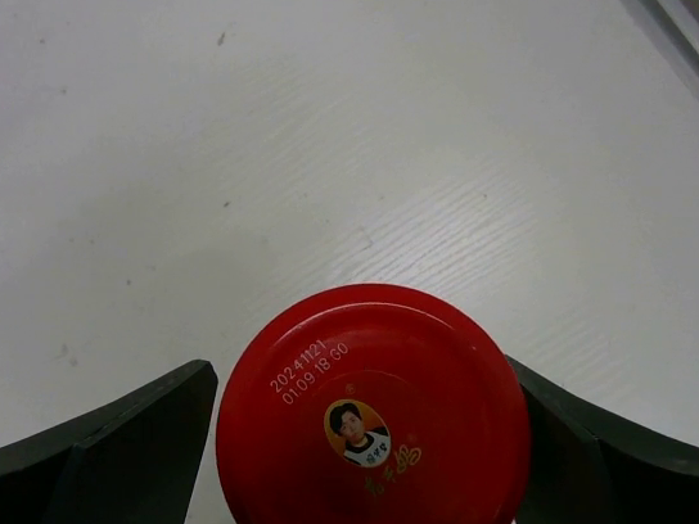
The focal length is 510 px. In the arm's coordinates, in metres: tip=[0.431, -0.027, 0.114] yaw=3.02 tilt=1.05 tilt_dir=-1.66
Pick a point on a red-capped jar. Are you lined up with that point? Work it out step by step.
Red-capped jar: pixel (373, 437)
Where the gripper would land if it went straight down: (349, 369)
Offset right in the image ≈ 0.009 m
Offset up in the image ≈ -0.016 m
Image right, in the arm's axes = (cos(yaw), sin(yaw)) = (cos(3.02), sin(3.02)) = (-0.993, 0.121)
Image up, in the arm's axes = (-sin(yaw), cos(yaw)) = (-0.121, -0.993)
Move = offset right * image right + offset up * image up = 0.009 * (-0.993, 0.121) + (-0.016) * (-0.121, -0.993) = (-0.007, 0.017) m
Goal = tip + move = (0.431, -0.027) + (-0.007, 0.017) = (0.424, -0.010) m
Length of the move = sqrt((-0.007)^2 + 0.017^2) = 0.018 m
Lined up (within 0.02 m)? 0.018 < 0.02, so yes
